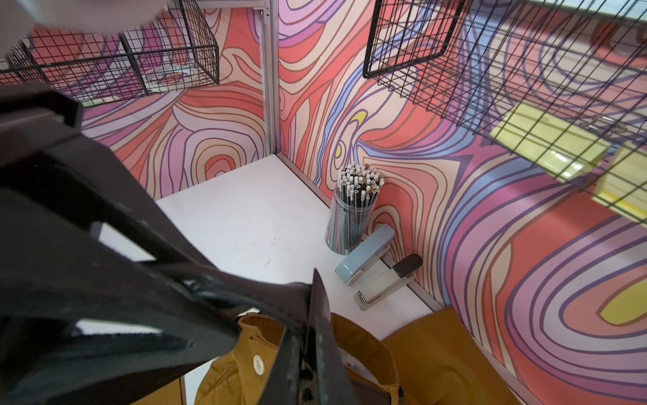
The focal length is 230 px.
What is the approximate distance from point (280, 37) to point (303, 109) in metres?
0.166

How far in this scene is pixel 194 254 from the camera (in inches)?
3.58

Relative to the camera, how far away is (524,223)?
12.81 inches

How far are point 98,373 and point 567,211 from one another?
45.1 cm

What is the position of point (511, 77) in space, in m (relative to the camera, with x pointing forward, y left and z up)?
(0.277, -0.244, 0.142)

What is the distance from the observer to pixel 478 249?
0.388 m

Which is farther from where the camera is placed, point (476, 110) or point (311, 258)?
point (311, 258)

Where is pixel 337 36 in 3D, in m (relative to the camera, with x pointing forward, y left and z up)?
(0.441, -0.048, 0.301)

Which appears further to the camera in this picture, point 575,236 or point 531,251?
point 531,251

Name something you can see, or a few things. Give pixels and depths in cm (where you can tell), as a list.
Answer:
- open waistband [364, 343]
- belt [266, 290]: 9.3 cm

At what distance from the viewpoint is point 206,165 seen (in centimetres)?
66.7

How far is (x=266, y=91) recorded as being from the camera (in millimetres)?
644

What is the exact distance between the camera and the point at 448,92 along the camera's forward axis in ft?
1.108

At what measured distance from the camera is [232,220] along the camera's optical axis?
55.8 cm

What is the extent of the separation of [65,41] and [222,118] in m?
0.300

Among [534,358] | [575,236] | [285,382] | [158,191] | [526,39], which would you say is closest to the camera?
[285,382]

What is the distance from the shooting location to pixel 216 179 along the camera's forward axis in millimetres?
645

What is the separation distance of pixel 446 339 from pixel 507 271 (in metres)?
0.158
